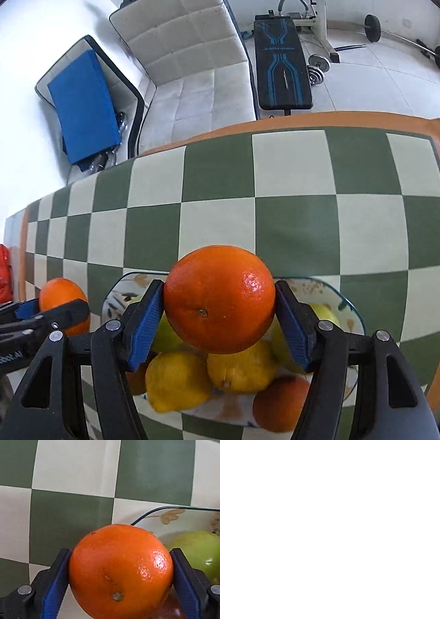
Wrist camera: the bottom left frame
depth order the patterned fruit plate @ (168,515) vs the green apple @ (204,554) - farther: the patterned fruit plate
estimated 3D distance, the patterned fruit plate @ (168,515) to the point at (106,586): 10 centimeters
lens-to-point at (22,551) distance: 18 centimeters
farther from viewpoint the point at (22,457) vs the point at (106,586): the point at (22,457)
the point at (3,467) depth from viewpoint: 16 centimeters
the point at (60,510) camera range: 18 centimeters
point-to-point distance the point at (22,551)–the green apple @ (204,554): 17 centimeters
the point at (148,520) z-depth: 16 centimeters
